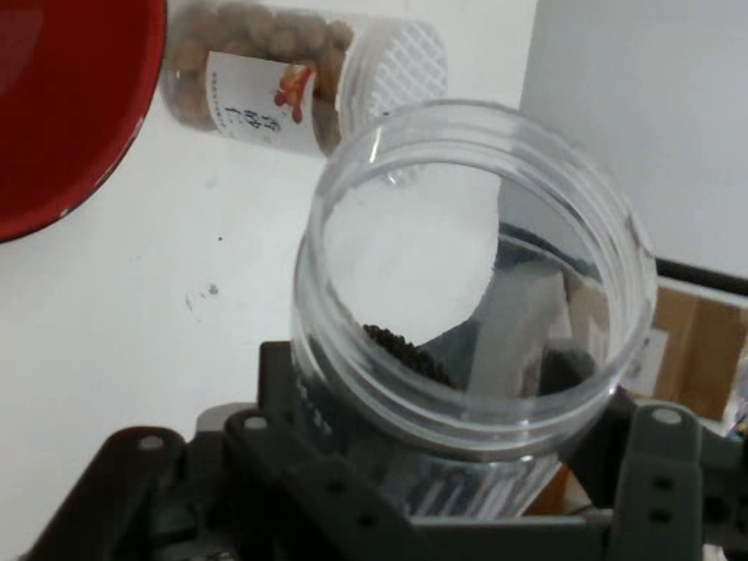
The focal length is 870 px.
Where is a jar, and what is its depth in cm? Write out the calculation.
Position in the image: (294, 80)
Edges: (297, 151), (311, 12)
Span in pixels = sqrt((311 - 297)**2 + (151 - 12)**2) = 140 px
Actual span ~ 6.0 cm
Depth = focal length * actual span / span in pixels = 870 * 6.0 / 140 = 37.3 cm
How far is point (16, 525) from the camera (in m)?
0.414
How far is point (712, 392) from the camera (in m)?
1.214
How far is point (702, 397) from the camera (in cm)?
122.4
